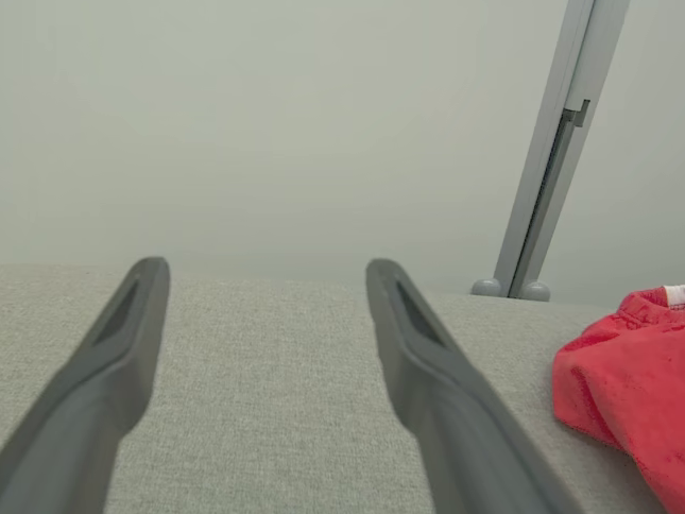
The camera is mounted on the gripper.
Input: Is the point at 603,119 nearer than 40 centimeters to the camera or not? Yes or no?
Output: no
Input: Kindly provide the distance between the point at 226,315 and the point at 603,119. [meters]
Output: 0.556 meters
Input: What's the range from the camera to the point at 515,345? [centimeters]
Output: 39.9 centimeters
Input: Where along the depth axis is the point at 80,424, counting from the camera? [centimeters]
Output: 6.6 centimeters
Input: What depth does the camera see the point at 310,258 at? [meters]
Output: 0.759 meters
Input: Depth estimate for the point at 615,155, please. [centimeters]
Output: 70.7 centimeters
